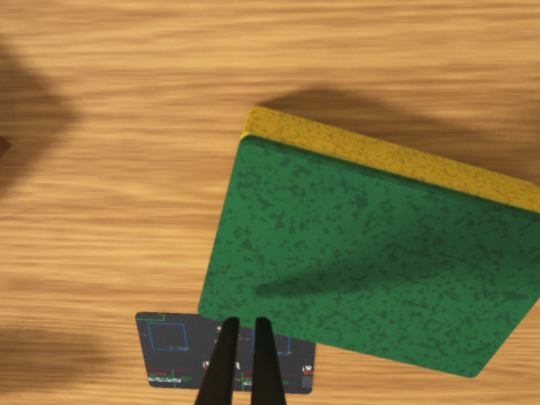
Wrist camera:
Input: The card near (x=191, y=347): how do the jaws need to move on all three axes to get there?
1: 1.3 in to the left / 2.5 in up / 1.9 in forward 2: 1.3 in to the right / 2.5 in down / 1.9 in forward 3: 1.3 in to the left / 2.5 in down / 1.9 in forward 4: 1.3 in to the right / 2.5 in up / 1.9 in forward
Output: 3
Input: distance gripper fingertips→the sponge near (x=372, y=246)?
1: 2.8 in 2: 4.4 in 3: 1.8 in 4: 6.8 in
Output: 3
Input: Which is nearer the gripper: point (x=279, y=183), or point (x=538, y=121)?
1: point (x=538, y=121) 2: point (x=279, y=183)
Output: 2
